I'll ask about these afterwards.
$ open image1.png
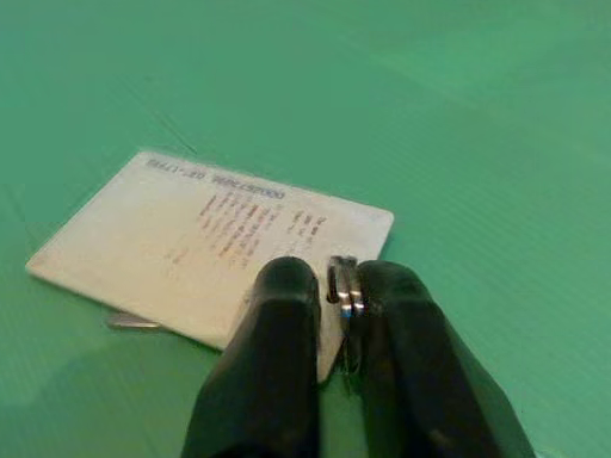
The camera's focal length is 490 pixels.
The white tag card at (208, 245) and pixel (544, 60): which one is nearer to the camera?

the white tag card at (208, 245)

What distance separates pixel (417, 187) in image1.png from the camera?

~6.3 inches

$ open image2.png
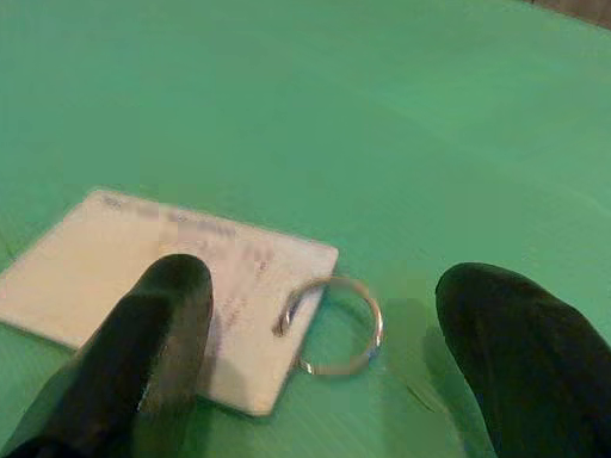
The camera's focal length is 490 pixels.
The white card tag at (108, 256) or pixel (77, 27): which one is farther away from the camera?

pixel (77, 27)

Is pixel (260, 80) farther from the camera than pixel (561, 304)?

yes

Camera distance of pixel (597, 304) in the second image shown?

~5.4 inches

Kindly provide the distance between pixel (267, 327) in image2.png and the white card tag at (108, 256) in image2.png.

~2.1 inches

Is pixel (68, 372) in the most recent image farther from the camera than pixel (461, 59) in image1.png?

no

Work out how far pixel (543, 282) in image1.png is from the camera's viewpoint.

~5.3 inches

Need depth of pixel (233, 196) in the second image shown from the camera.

~6.6 inches

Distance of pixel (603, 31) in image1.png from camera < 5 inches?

no

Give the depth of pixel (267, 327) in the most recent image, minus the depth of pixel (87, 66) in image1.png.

-4.2 inches

